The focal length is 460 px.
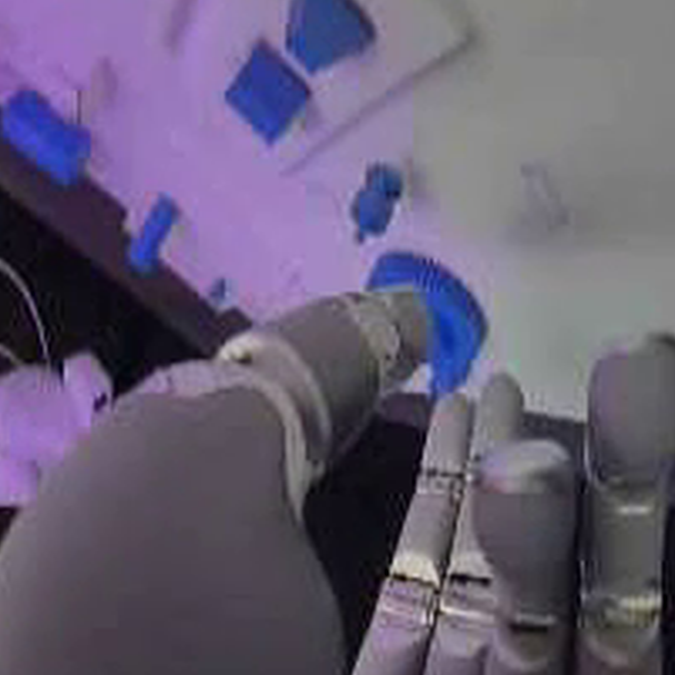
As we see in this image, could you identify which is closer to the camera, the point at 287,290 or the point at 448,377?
the point at 448,377

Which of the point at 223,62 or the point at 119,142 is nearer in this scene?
the point at 223,62

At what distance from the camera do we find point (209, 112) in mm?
199

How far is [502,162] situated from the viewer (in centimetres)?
14.0

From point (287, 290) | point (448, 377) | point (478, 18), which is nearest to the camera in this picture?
point (478, 18)

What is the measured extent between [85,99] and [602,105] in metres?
0.23

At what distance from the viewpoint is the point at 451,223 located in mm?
175

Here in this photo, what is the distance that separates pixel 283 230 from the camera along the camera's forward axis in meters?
0.26

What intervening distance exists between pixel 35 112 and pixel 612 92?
316 mm

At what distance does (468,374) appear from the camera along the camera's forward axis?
252 mm

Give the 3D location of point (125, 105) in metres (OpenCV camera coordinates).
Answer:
(-0.111, -0.107, 0.231)

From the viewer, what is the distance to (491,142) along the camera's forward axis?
0.447 ft

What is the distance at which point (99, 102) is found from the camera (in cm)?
23.4

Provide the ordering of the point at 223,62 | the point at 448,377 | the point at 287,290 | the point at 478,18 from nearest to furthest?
1. the point at 478,18
2. the point at 223,62
3. the point at 448,377
4. the point at 287,290

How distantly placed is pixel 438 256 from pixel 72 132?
247 mm

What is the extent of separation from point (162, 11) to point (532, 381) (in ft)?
0.67

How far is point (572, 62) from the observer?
0.334 feet

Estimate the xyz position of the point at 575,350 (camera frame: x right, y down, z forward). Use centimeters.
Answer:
(10.0, 0.0, 18.1)

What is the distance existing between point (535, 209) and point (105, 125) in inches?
9.70

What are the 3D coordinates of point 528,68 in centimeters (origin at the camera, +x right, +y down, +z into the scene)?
(4.9, -5.8, 11.1)

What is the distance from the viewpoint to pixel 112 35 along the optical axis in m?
0.18

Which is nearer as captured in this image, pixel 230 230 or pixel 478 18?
pixel 478 18

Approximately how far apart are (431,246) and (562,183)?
0.226 ft
